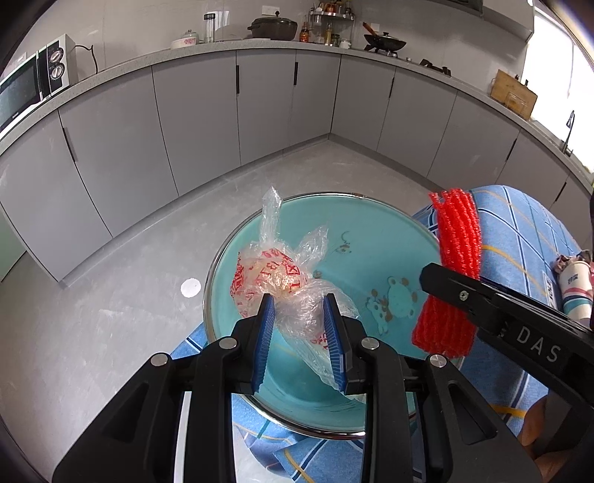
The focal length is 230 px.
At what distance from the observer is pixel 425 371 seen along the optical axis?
0.062 m

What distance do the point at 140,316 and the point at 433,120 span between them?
1.792m

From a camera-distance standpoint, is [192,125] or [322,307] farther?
[192,125]

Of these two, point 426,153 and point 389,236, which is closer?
point 389,236

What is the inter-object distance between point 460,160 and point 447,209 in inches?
54.90

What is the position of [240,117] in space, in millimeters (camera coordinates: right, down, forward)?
(-286, -636, 1002)

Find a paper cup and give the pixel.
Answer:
(575, 294)

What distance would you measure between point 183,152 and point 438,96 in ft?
4.632

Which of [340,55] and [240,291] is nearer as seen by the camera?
[240,291]

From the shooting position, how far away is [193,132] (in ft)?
2.828

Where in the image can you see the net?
[459,230]

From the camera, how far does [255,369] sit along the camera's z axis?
0.070 metres

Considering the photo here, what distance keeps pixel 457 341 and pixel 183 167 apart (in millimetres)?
1126

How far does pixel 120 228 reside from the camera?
826mm

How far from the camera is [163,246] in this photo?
3.019 feet

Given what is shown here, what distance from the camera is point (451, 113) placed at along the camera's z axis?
0.947m

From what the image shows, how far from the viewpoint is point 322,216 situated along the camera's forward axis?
0.249 metres

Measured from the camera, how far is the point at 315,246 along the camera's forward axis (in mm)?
152

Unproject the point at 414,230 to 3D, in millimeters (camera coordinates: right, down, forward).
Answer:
(122, -15, 217)
